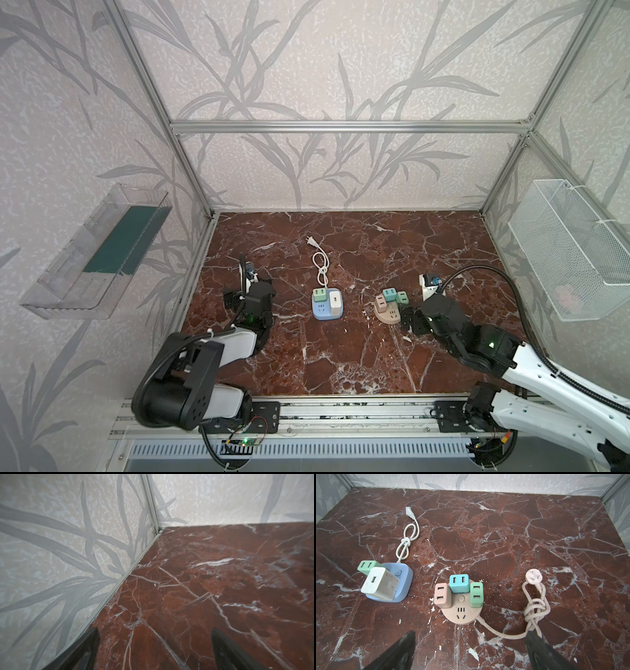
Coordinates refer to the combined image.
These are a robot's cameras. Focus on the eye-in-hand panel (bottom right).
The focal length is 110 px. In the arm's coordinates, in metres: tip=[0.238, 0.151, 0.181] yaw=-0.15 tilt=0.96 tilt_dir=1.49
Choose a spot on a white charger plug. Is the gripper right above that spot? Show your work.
White charger plug: at (381, 586)
Going straight down, the gripper lands at: (474, 636)
Offset right in the image ≈ -0.188 m
Offset up in the image ≈ 0.086 m
Image right, in the arm's axes = (cos(yaw), sin(yaw)) = (cos(-0.15), sin(-0.15)) = (0.989, -0.149)
Image up, in the arm's axes = (-sin(yaw), cos(yaw)) = (0.149, 0.989)
Move = offset right · image right + offset up · image up = -0.188 · (0.989, -0.149) + 0.086 · (0.149, 0.989) = (-0.173, 0.113) m
Goal = tip + move = (0.238, 0.151) + (-0.173, 0.113) = (0.065, 0.264) m
Distance to move = √((-0.173)² + 0.113²) = 0.207 m
Lined up (within 0.02 m)? 0.207 ≥ 0.02, so no
